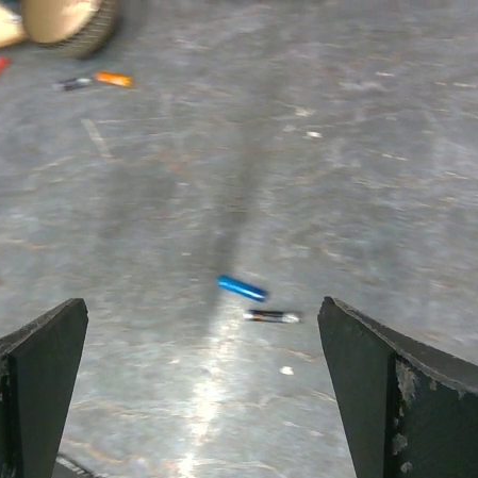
Q: What's the distance from my viewpoint to the dark battery at (266, 316)? Reply in plain English.
A: Looks like 13.5 in.
Q: Fingertips to the blue battery at (226, 282): how far? Reply in plain English.
A: About 8.3 in from the blue battery at (226, 282).
Q: Which direction and how far sideways to align the fingertips with the dark battery at (266, 316)? Reply in plain English.
A: 2.1 in right.
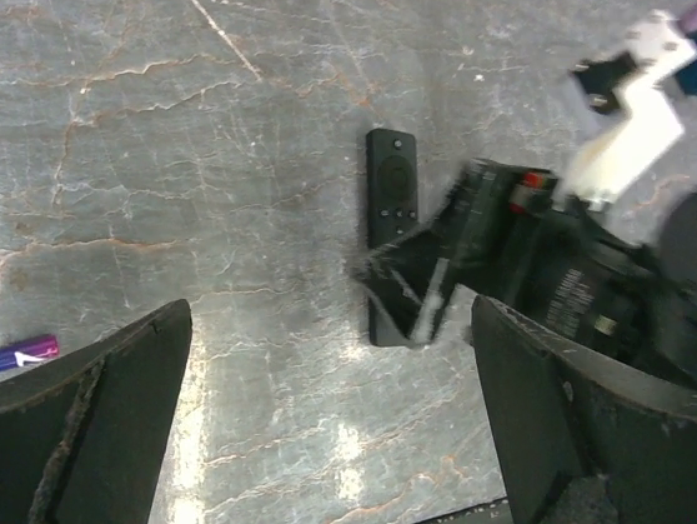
Q: What's the distance from my viewpoint to the remote control? Reply in plain English.
A: Looks like 13.3 in.
Q: Which direction and how far sideways to align the fingertips with the remote control? Reply in plain English.
A: 1.6 in right.
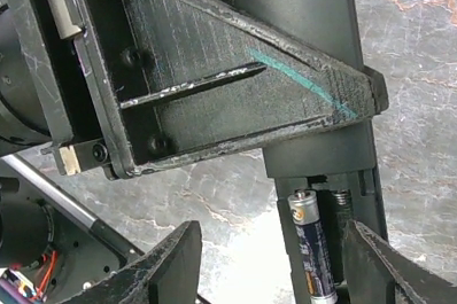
Q: What's the distance from my viewpoint to the small dark battery at (304, 203)? Reply in plain English.
A: Looks like 6.0 in.
Q: Which direction and how far sideways to align the fingertips with the small dark battery at (304, 203)? Reply in plain English.
A: 0.4 in right.
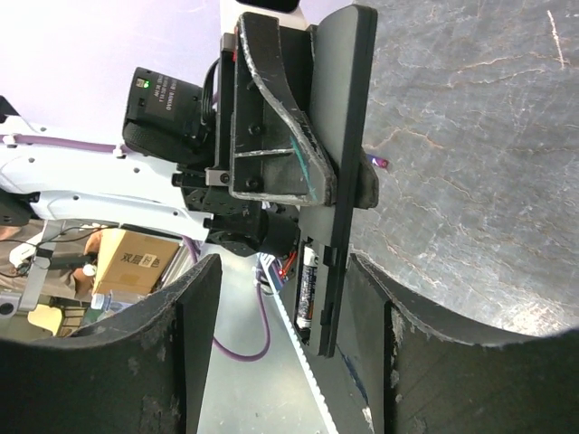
Q: What's the distance from my viewpoint to the silver-and-black battery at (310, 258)? Reply in plain English.
A: Looks like 6.6 in.
Q: Which direction and how far sideways to align the fingertips with the silver-and-black battery? Reply in plain English.
A: 0.5 in right.
